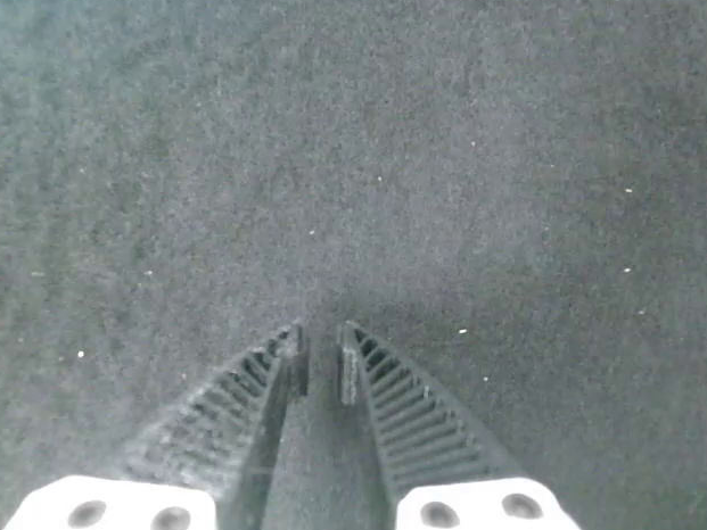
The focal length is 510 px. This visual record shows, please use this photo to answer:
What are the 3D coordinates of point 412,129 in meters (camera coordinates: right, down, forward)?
(0.017, -0.039, 0.146)

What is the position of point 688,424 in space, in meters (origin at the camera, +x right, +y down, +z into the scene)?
(0.092, 0.044, 0.140)

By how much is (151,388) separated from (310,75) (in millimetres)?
96

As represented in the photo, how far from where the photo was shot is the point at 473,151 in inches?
5.74

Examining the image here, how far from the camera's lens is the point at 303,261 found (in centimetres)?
14.2

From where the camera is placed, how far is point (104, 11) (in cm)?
14.7

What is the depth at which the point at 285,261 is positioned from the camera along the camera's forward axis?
0.464 feet

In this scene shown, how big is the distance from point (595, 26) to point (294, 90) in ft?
0.298

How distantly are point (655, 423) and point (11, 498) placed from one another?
0.173 metres

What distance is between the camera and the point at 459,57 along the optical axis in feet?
0.487

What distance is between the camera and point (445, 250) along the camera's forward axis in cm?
14.3

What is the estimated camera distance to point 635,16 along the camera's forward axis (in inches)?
5.95

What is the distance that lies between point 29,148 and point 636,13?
17.9cm

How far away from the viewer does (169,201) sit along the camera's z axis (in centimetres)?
14.2

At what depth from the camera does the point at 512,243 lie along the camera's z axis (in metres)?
0.144

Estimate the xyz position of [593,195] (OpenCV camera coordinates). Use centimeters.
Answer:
(6.8, -2.0, 14.6)

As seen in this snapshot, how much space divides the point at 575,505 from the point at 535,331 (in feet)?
0.156

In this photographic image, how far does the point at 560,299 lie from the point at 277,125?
0.093 metres
